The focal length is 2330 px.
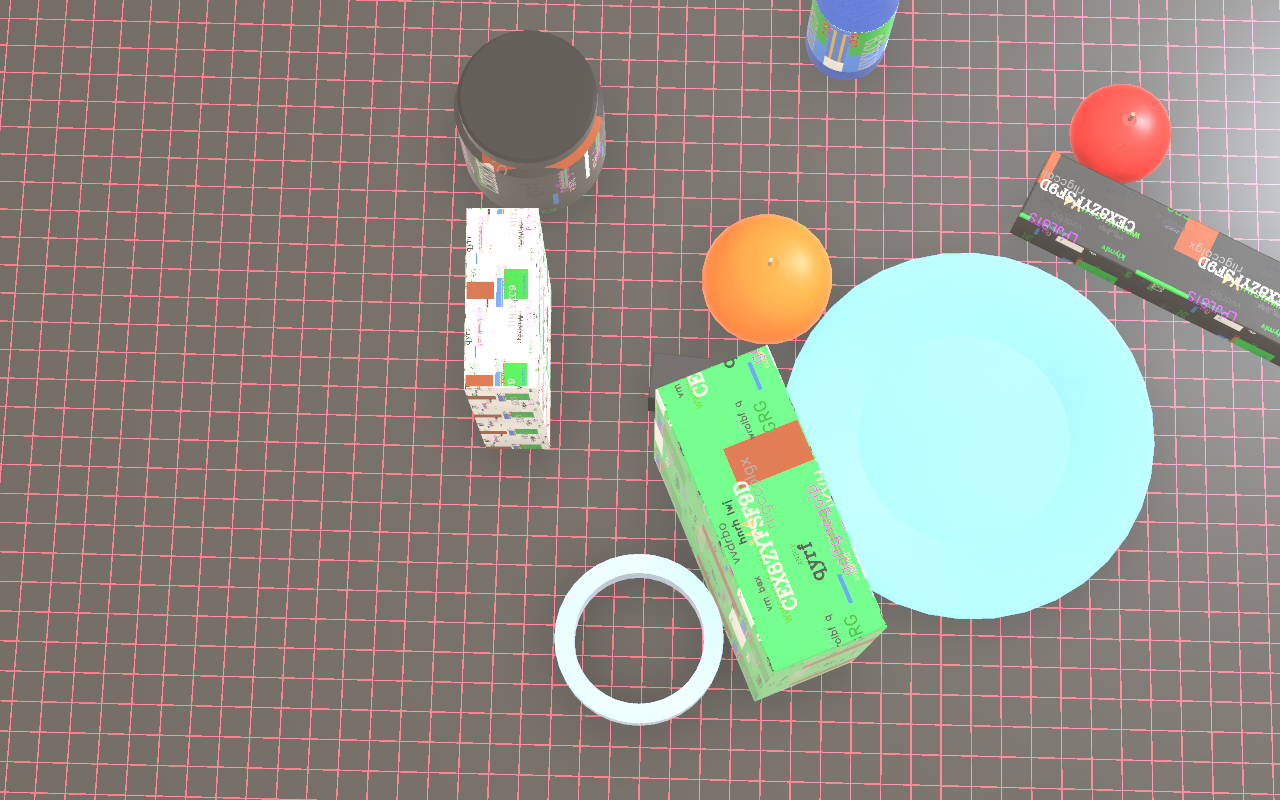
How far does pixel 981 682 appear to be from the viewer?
53.91 inches

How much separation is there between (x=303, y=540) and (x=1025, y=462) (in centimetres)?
43.3

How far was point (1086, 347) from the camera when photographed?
1.39 metres

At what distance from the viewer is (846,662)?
1.35 meters

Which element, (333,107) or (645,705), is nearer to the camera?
(645,705)

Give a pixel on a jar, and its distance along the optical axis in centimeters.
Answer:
(531, 121), 133.1 centimeters

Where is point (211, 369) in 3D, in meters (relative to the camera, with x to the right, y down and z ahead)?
(-0.259, -0.018, 1.407)

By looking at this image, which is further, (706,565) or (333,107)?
(333,107)

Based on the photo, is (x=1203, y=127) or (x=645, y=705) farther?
(x=1203, y=127)

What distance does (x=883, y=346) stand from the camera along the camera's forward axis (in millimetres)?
1401

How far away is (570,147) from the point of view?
133.0 centimetres

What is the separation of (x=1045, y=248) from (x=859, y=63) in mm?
160

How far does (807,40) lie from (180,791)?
1.931ft

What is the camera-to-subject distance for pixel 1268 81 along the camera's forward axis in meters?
1.44

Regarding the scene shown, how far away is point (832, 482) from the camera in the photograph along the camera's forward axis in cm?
138.1

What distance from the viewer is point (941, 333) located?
140.6cm

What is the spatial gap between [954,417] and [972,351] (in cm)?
4.2

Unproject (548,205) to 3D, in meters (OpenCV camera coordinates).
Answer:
(-0.055, -0.117, 1.404)
